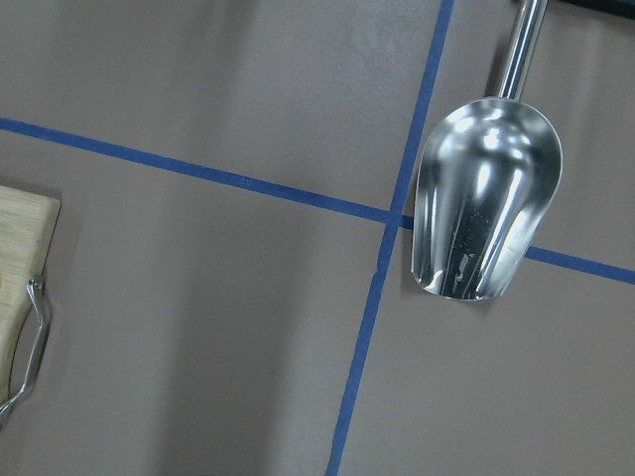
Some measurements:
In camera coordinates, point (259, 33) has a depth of 369 mm.
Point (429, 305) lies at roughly 357 mm from the camera.
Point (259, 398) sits 356 mm from the camera.
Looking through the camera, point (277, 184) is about 363 mm away.
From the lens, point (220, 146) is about 366 mm away.
